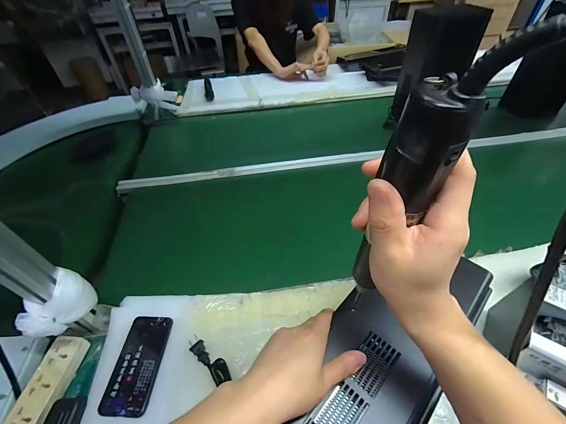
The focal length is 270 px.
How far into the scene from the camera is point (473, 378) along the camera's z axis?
0.681ft

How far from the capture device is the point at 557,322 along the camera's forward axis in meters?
0.423

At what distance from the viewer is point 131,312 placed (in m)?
0.539

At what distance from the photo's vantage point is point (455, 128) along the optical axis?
5.82 inches

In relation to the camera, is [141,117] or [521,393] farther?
[141,117]

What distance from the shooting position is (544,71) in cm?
101.4

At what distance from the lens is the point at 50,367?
1.554 ft

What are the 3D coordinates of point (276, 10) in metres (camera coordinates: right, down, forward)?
(-0.034, -1.068, 1.444)

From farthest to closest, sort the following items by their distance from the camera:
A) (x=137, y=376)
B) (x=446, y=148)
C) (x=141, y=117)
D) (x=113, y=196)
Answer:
(x=141, y=117), (x=113, y=196), (x=137, y=376), (x=446, y=148)

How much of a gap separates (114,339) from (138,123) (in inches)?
36.74

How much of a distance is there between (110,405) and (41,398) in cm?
11.1

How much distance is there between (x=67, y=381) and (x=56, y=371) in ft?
0.087

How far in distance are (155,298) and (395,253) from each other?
52.1 centimetres

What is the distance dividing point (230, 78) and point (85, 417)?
1394mm

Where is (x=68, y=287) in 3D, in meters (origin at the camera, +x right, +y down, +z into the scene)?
(-0.345, 0.122, 0.439)

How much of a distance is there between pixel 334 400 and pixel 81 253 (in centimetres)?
70.1

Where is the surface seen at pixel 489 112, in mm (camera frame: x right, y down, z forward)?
(923, -447, 1222)

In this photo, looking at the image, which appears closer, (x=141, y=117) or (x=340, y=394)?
(x=340, y=394)

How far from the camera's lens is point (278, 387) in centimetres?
25.6

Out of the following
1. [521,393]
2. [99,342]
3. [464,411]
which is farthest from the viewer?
[99,342]

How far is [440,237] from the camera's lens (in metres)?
0.181

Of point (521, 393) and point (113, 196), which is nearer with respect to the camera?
point (521, 393)

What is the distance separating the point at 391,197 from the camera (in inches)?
6.92
